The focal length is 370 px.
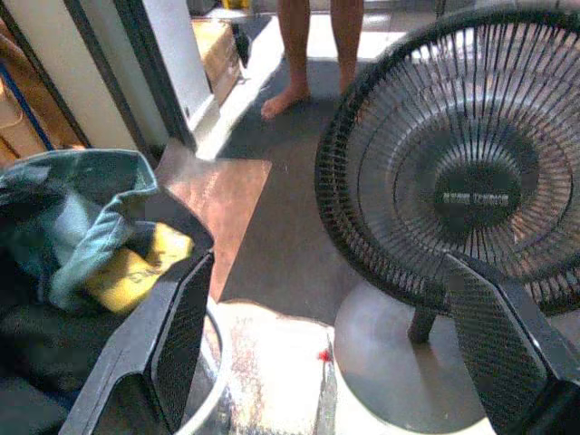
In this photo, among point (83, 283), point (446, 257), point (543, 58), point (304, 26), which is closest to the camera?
point (446, 257)

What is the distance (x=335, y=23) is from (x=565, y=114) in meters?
0.975

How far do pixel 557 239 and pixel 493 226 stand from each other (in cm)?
5.5

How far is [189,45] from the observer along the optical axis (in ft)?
3.620

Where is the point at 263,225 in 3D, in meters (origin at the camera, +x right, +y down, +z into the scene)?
(-0.074, 0.033, 0.959)

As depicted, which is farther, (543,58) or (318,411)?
(318,411)

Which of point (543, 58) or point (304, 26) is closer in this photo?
point (543, 58)

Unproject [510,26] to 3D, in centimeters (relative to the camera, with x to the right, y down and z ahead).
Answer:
(17.8, -15.1, 29.8)

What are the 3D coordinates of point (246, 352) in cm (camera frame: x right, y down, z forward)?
(-6.2, 19.3, 50.5)

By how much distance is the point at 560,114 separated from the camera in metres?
0.312

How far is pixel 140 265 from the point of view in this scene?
0.247 metres

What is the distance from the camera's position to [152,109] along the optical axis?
105.8cm

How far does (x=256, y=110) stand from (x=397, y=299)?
103.9 centimetres

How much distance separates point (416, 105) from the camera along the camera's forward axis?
35.6cm

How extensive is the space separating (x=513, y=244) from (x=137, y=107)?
95.6cm

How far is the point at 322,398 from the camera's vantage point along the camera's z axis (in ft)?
1.578

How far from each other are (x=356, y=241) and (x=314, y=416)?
22.3 centimetres

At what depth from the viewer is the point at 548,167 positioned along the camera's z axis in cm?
33.1

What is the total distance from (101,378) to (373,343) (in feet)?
2.371

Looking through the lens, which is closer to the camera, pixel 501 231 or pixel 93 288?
pixel 93 288

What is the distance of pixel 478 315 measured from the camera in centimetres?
9.2

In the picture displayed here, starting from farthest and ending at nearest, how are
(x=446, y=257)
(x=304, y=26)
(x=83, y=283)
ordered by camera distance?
(x=304, y=26), (x=83, y=283), (x=446, y=257)

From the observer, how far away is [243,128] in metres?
1.255
